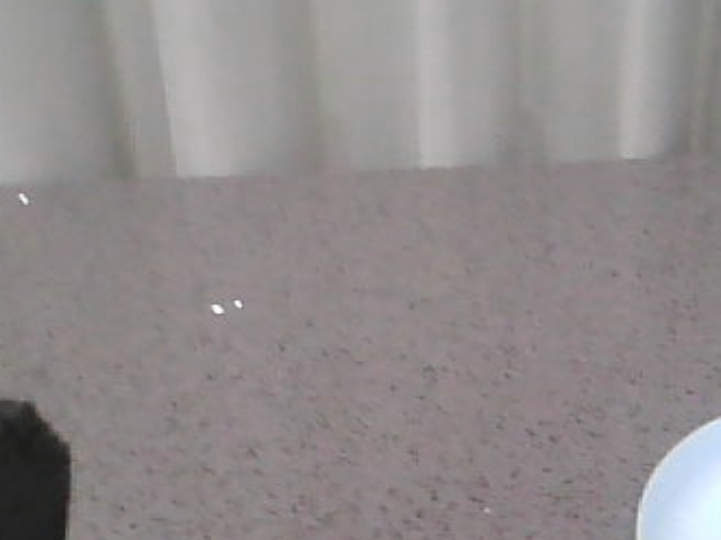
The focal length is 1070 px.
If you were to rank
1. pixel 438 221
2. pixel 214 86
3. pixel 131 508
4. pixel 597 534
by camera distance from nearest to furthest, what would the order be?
pixel 597 534, pixel 131 508, pixel 438 221, pixel 214 86

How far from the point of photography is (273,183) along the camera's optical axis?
2.442 feet

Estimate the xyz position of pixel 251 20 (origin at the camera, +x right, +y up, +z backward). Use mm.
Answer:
(-72, 166, -717)

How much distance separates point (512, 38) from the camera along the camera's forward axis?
28.39 inches

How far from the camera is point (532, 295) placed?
579mm

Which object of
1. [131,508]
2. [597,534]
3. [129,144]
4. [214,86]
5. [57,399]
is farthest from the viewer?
[129,144]

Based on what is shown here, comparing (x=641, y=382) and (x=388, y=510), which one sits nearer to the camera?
(x=388, y=510)

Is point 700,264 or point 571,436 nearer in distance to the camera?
point 571,436

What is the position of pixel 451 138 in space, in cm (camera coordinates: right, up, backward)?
(6.4, 9.2, -74.0)

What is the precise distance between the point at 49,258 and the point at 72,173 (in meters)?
0.129

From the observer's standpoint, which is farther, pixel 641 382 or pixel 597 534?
pixel 641 382

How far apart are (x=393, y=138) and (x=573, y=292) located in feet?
0.748

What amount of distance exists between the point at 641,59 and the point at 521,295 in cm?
21.6

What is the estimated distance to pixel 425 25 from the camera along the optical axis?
70.0 centimetres

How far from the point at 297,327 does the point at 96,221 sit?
0.683 feet

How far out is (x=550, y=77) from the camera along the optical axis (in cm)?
73.9

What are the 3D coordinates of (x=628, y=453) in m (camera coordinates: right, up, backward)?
(0.116, -0.080, -0.455)

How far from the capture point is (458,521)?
430 mm

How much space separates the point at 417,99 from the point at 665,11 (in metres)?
0.176

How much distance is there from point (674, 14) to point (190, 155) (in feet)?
1.131

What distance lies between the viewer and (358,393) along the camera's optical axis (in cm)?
51.4

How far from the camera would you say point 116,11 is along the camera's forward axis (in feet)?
2.405

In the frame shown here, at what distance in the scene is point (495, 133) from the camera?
2.465 feet
